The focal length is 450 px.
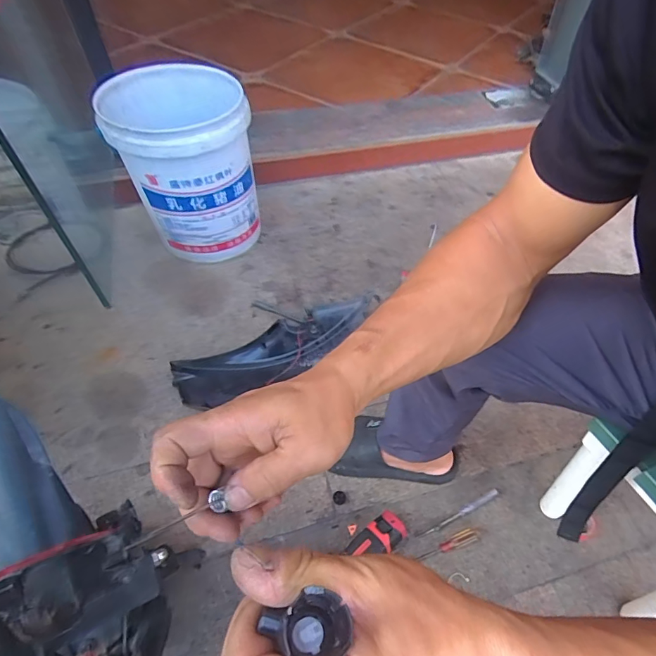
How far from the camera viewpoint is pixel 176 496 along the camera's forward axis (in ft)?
0.763

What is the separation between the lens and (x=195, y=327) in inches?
39.79

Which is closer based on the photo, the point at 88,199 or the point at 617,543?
the point at 617,543

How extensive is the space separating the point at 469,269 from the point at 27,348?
96.8cm

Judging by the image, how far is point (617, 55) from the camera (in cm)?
23.4

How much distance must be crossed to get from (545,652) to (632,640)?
5.1cm

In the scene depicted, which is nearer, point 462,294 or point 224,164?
point 462,294

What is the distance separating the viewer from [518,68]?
59.78 inches

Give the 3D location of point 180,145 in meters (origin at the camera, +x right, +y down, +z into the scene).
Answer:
(-0.264, -0.330, 0.906)

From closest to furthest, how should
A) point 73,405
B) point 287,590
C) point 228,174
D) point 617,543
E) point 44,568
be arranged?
point 287,590 < point 44,568 < point 617,543 < point 73,405 < point 228,174

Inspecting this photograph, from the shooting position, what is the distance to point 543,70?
4.674 feet

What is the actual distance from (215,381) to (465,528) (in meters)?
0.548

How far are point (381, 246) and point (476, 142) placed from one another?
1.688ft

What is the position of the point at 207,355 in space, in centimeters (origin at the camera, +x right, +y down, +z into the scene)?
(-23.8, 6.2, 93.6)

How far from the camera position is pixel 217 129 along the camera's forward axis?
0.913 m

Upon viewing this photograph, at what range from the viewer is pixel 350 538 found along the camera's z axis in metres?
0.691

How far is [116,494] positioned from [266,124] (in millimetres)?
1011

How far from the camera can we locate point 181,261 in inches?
45.19

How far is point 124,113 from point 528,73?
1240mm

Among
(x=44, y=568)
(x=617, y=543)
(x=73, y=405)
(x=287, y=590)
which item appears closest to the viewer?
(x=287, y=590)

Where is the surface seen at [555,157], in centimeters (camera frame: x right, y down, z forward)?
(15.0, -11.0, 29.0)

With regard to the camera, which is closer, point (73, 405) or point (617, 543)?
point (617, 543)

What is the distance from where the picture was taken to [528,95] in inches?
56.21
